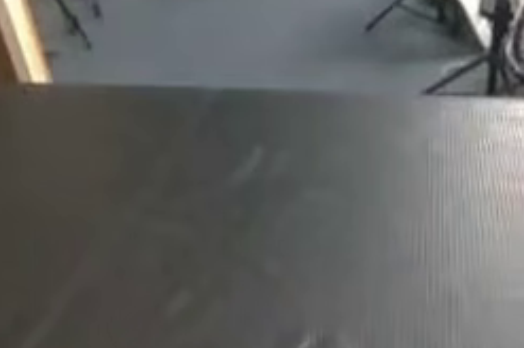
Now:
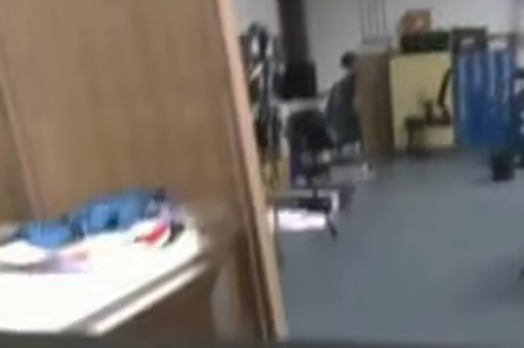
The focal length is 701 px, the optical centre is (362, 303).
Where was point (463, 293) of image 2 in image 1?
[302, 50]
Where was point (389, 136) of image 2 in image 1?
out of view
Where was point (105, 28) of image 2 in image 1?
out of view
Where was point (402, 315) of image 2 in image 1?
[233, 74]
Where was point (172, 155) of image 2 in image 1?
out of view
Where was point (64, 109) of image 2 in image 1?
out of view
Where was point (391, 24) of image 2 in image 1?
out of view
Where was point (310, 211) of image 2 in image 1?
out of view
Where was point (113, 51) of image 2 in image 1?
out of view
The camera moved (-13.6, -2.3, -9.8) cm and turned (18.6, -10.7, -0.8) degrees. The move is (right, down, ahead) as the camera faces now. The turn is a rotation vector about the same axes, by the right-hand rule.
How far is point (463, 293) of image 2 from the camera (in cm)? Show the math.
Match in image 1: (302, 50)
Lens distortion: small
Without the rotation = (302, 50) rotated by (-18.6, 10.7, 0.8) degrees = (436, 288)
Shift in x = 436 - 463 = -27 px
Pixels from centre = 436 - 362 = 74 px
Depth = (focal length * move right - pixels from centre * move ahead) / shift = (701 * (-13.6) - 74 * (-9.8)) / (-27) = (-9533.6 - (-725.2)) / (-27) = -8808.4 / (-27) = 326.2 cm
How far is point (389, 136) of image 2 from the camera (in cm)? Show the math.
Match in image 1: out of view, so can't triangulate
Depth by eye: about 699.3 cm
